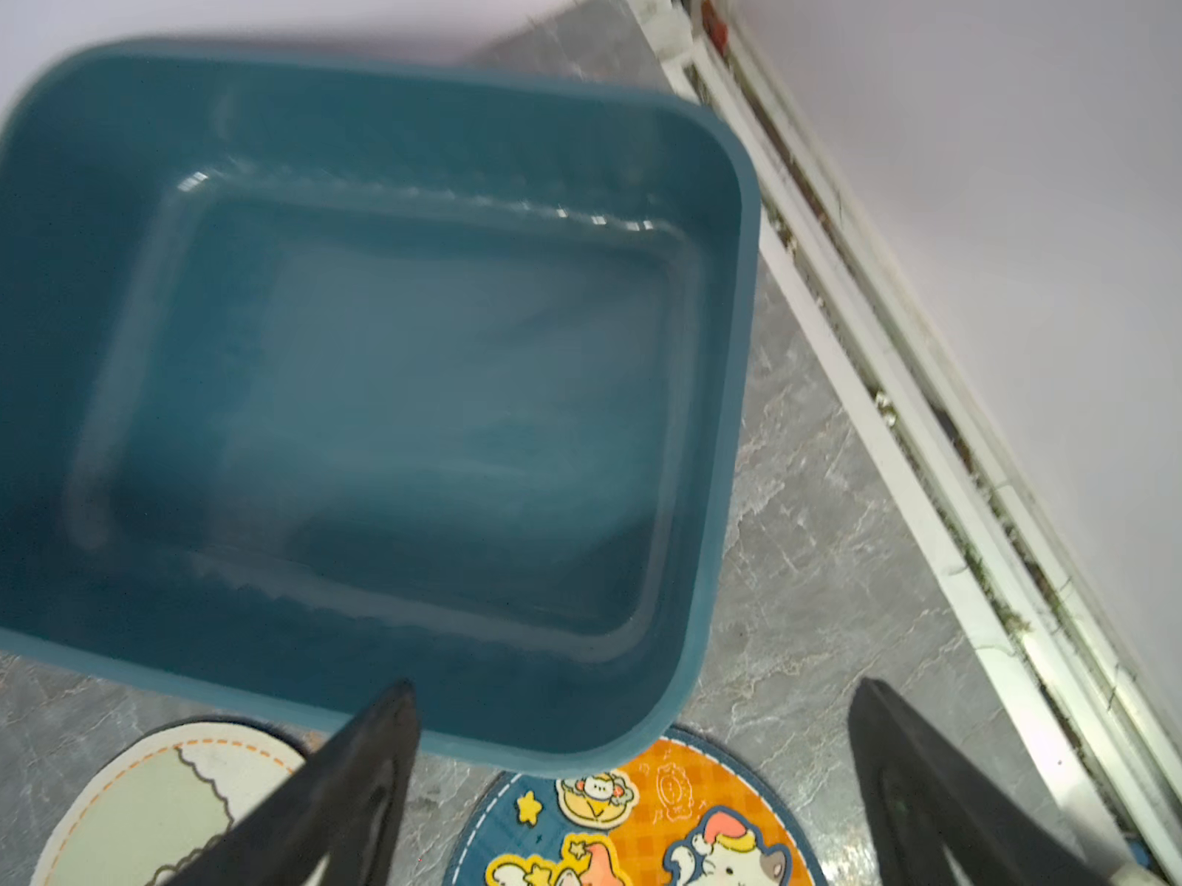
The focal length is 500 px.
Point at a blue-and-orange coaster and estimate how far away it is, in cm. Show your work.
Position in the image: (675, 819)
Edge pixels: (477, 807), (784, 807)
Apparent size = 784 − 477 = 307 px
Real size ≈ 14.1 cm
Depth = focal length × real size ÷ apparent size = 500 × 14.1 ÷ 307 = 23.0 cm
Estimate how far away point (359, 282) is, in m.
0.277
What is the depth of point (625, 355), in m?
0.261
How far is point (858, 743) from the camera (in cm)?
8.8
